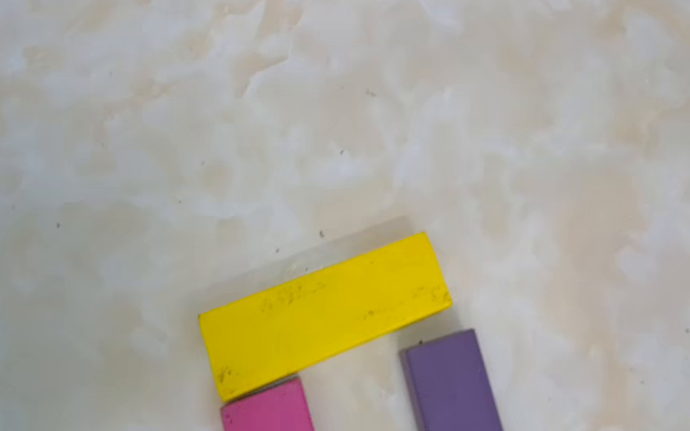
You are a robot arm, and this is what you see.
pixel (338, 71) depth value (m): 0.24
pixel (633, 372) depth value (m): 0.23
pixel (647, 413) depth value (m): 0.23
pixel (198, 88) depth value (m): 0.23
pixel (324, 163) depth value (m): 0.23
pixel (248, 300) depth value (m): 0.20
